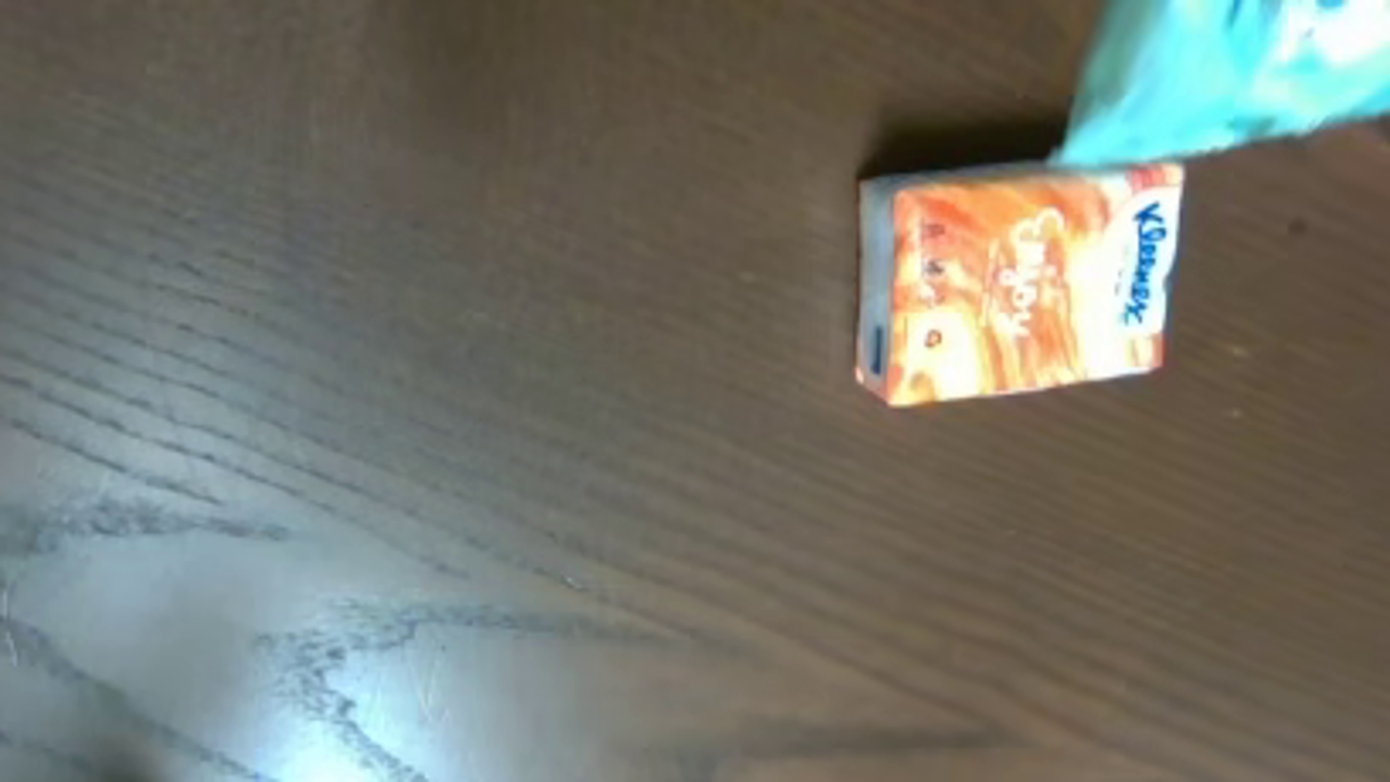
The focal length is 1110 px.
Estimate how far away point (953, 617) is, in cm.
31.8
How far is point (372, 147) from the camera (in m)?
0.255
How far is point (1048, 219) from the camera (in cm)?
25.6
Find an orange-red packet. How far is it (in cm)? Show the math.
Location: (1014, 256)
Opposite edges: (866, 288), (1168, 280)
Span in pixels = sqrt((1168 - 866)**2 + (288 - 280)**2) = 302 px
Actual span ~ 7.4 cm
Depth = focal length * actual span / span in pixels = 1110 * 7.4 / 302 = 27.2 cm
